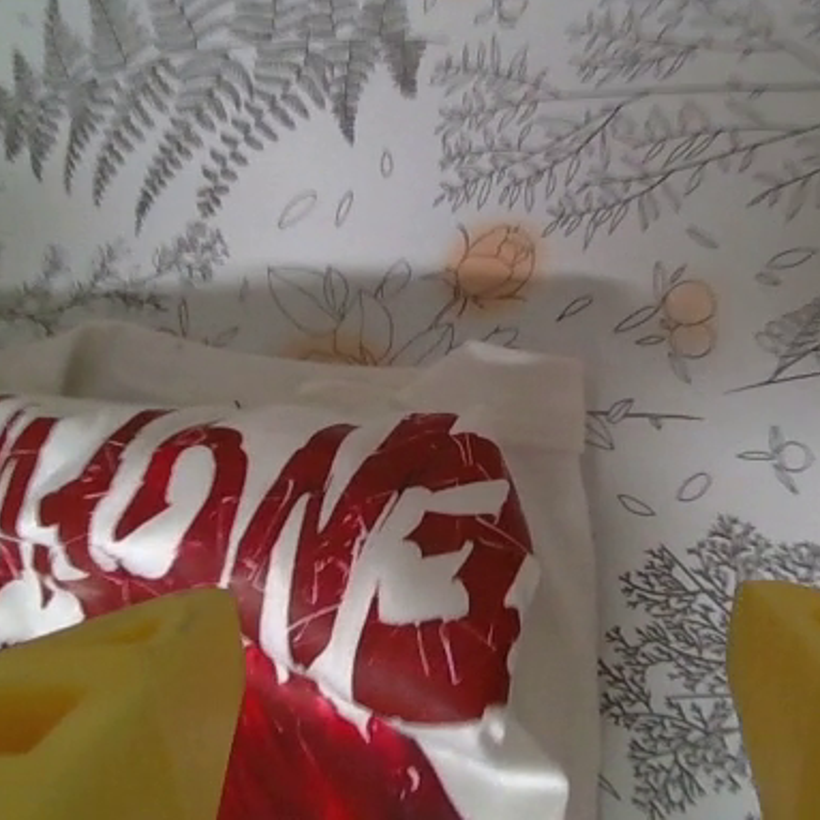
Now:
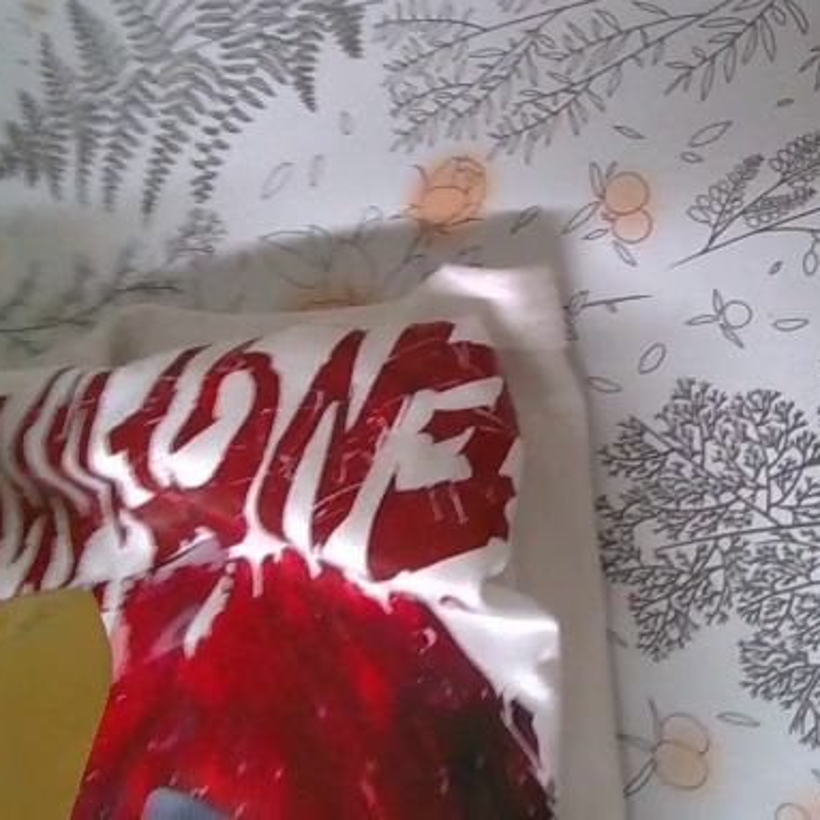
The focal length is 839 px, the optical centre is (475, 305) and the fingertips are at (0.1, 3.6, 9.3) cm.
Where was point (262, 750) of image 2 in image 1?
out of view
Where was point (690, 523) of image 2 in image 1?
[711, 675]
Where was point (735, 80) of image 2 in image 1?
out of view
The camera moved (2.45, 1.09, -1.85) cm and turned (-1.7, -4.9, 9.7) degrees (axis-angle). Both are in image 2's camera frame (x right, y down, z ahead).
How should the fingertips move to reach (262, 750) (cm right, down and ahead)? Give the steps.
Match in image 1: out of view, so can't triangulate
Estimated depth ≈ 15.9 cm
Right of the camera = (x − centre x) × depth ÷ focal length = (262 − 475) × 15.9 ÷ 839 = -4.0 cm
Down from the camera = (y − centre y) × depth ÷ focal length = (750 − 305) × 15.9 ÷ 839 = 8.4 cm
From the fingertips = (right, down, depth) − fingertips = (-4.0, 8.4, 15.9) − (0.1, 3.6, 9.3) = (-4.1, 4.8, 6.6) cm
Between the fingers? no
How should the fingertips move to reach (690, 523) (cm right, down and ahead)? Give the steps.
Match in image 1: (711, 675)
Lens distortion: small
Without the rotation = (711, 675) rotated by (1.7, 4.9, -9.7) degrees = (846, 605)
Parallax in x = 846 − 690 = 156 px
Pixels from centre = 846 − 475 = 371 px
Depth = (focal length × move right − pixels from centre × move ahead) ÷ parallax = (839 × 2.45 − 371 × (-1.85)) ÷ 156 = (2055.55 − (-686.35)) ÷ 156 = 2741.9 ÷ 156 = 17.6 cm
Right of the camera = (x − centre x) × depth ÷ focal length = (690 − 475) × 17.6 ÷ 839 = 4.5 cm
Down from the camera = (y − centre y) × depth ÷ focal length = (523 − 305) × 17.6 ÷ 839 = 4.6 cm
From the fingertips = (right, down, depth) − fingertips = (4.5, 4.6, 17.6) − (0.1, 3.6, 9.3) = (4.4, 1.0, 8.3) cm
Between the fingers? no
